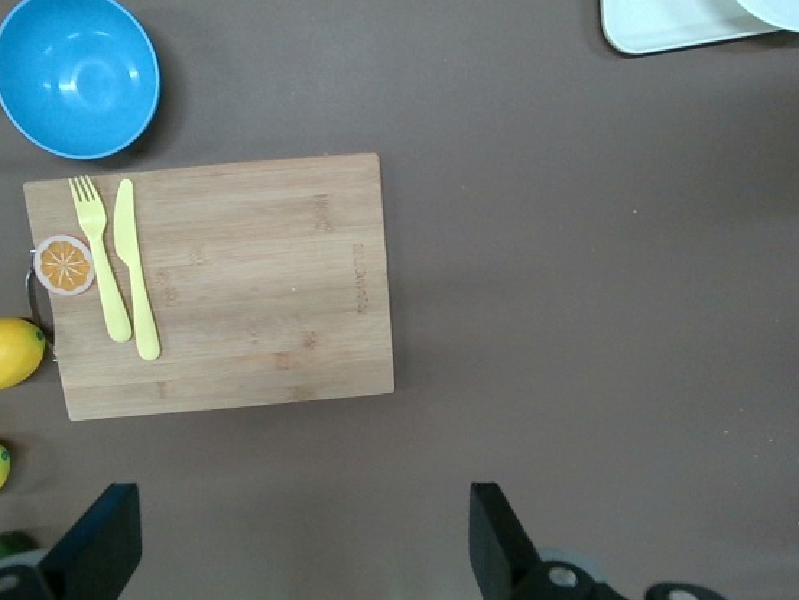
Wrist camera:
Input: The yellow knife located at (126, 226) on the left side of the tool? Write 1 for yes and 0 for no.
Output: 1
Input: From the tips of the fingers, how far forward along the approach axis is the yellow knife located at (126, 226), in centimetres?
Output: 36.1 centimetres.
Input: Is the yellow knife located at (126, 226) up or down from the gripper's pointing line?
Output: Up.
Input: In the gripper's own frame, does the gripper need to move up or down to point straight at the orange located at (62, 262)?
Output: Up.
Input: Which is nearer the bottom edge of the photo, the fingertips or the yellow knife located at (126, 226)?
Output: The fingertips.
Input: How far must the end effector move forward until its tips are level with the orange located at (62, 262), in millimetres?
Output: 363 millimetres.
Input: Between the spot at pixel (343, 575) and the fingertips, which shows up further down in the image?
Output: The spot at pixel (343, 575).
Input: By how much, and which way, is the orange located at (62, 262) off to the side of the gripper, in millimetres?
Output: Left: 251 millimetres.
